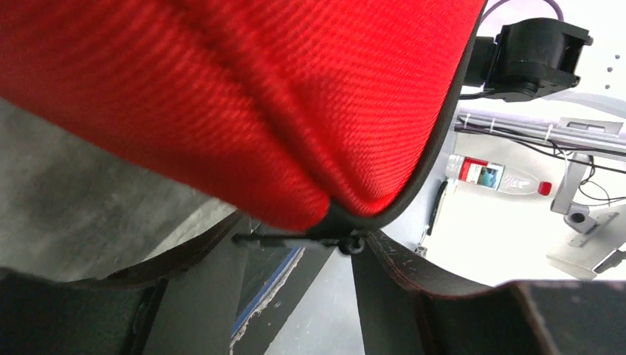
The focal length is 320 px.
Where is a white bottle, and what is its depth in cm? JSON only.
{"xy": [496, 177], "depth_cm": 75.1}
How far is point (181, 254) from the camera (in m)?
0.09
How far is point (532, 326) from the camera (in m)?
0.03
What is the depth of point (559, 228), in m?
0.76
